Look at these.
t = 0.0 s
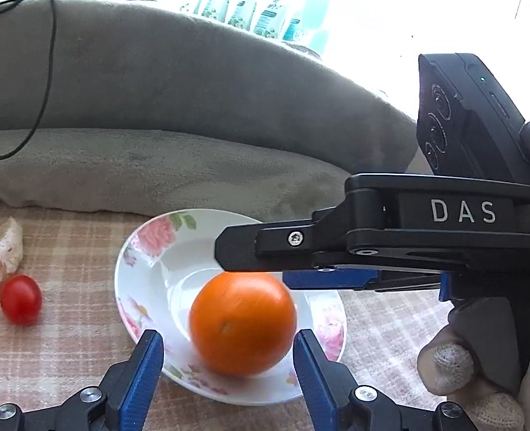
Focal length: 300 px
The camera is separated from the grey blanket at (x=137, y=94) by 26 cm.
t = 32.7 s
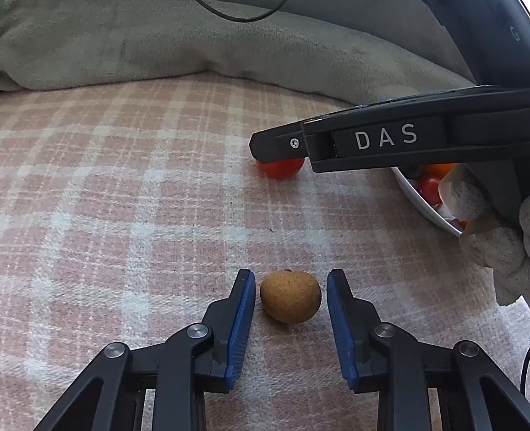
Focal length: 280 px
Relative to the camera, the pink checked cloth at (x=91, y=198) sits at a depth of 14 cm.
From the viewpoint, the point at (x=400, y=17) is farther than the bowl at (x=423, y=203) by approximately 8 cm.
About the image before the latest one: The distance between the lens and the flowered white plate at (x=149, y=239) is 22 cm.
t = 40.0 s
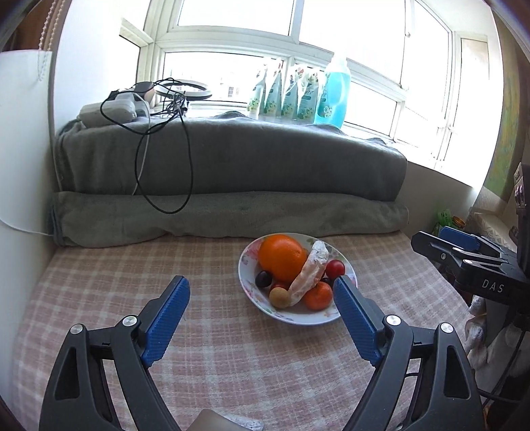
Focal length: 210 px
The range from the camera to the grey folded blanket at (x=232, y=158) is 36 cm.
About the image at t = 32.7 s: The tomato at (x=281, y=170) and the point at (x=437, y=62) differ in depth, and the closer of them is the tomato at (x=281, y=170).
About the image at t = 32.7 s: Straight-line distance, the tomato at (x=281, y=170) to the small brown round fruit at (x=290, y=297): 9 cm.
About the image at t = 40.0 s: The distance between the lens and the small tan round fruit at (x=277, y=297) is 25 cm.
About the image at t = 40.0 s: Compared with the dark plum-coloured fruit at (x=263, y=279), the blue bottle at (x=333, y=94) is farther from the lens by 37 cm.
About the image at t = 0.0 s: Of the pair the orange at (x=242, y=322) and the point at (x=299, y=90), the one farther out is the point at (x=299, y=90).
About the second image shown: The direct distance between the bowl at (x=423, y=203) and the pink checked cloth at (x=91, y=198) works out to 20 cm.
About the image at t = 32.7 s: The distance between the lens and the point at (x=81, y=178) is 14 cm.
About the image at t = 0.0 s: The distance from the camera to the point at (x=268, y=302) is 15 cm.
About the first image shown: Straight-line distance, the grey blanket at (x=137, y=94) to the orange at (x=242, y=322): 24 cm.
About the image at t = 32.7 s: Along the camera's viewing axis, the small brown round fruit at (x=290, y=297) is 11 cm out.
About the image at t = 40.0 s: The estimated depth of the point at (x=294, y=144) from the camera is 37 cm.
